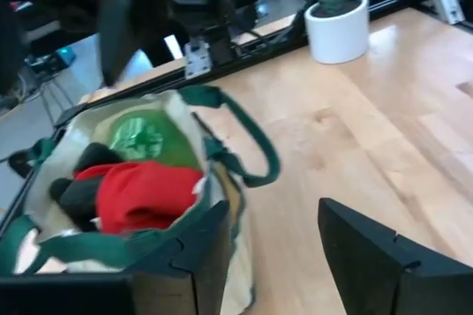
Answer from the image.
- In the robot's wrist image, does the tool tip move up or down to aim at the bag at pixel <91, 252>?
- For the fingers to point right at the bag at pixel <91, 252>, the wrist-cam view says move down.
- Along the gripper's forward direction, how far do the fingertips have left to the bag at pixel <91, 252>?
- Depth-wise, along the approach, the bag at pixel <91, 252> lies in front of the fingers by 2.9 cm.
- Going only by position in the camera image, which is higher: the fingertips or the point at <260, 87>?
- In the camera image, the point at <260, 87> appears higher than the fingertips.
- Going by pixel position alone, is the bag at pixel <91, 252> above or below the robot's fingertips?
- In the image, the bag at pixel <91, 252> is below the robot's fingertips.
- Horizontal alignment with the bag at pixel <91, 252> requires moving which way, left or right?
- With respect to the fingers, the bag at pixel <91, 252> is located on the left.
